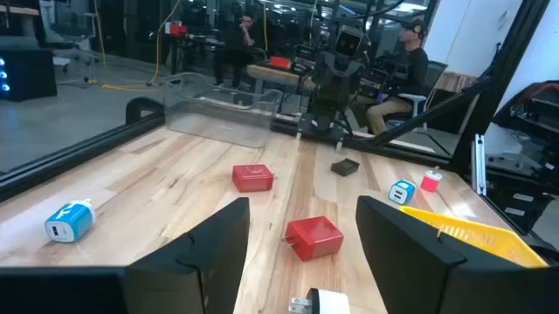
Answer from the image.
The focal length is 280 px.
grip width for the red block seen at (313, 235): 6.5 cm
the red block seen at (313, 235)/the metal stand seen at (478, 148) farther from lens: the metal stand
